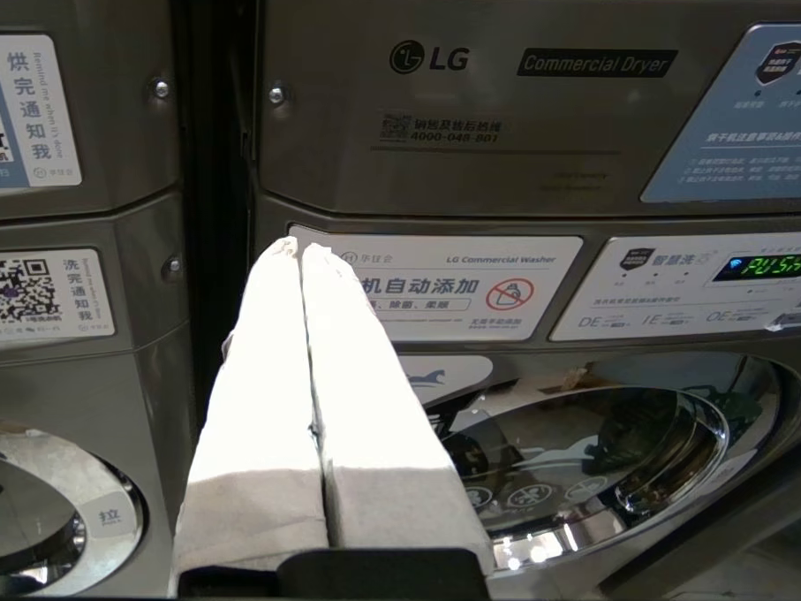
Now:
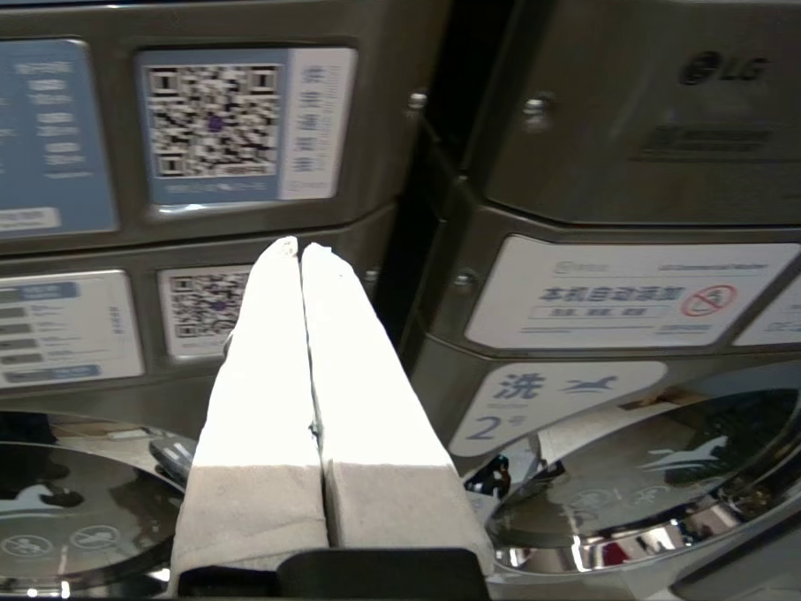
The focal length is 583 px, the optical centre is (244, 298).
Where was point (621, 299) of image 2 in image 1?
[419, 291]
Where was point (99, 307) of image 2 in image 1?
out of view
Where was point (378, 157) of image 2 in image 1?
[124, 145]
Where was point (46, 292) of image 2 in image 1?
out of view
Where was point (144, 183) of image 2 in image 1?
out of view
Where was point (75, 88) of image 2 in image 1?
out of view
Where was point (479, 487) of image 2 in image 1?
hidden
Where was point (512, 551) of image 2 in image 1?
hidden
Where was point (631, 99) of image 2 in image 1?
[351, 87]
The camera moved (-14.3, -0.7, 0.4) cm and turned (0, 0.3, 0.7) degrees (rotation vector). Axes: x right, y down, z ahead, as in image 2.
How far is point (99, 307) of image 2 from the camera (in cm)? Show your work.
Same point in image 1: out of view, so can't triangulate
Depth ≈ 35.9 cm
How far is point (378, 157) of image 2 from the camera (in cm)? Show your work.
Same point in image 1: (124, 145)
Lens distortion: small
Without the rotation = (124, 145) rotated by (0, -0.3, -0.7) degrees = (119, 146)
Shift in x = 119 − 378 = -259 px
Pixels from centre = 119 − 244 = -125 px
Depth = (focal length × move right − pixels from centre × move ahead) ÷ shift = (583 × (-14.3) − (-125) × 0.4) ÷ (-259) = (-8336.9 − (-50)) ÷ (-259) = -8286.9 ÷ (-259) = 32.0 cm
